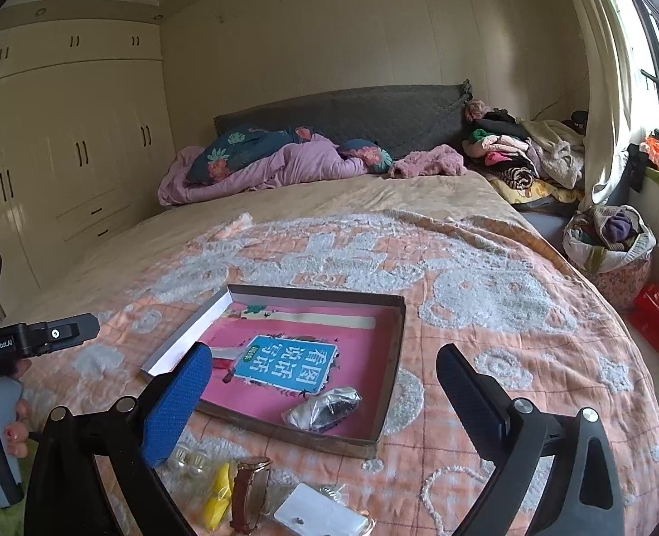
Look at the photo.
Operator: How far does the spot at pixel 287,454 lie from the point of view of this shot? I need it in feet. Digits only.
Robot: 0.7
Operator: Estimate depth: the spot at pixel 384,133. I need it in feet. Digits only.
Robot: 6.1
Operator: How far is the spot at pixel 186,98 from where the picture was taken? I need it in feet. Digits only.
Robot: 7.4
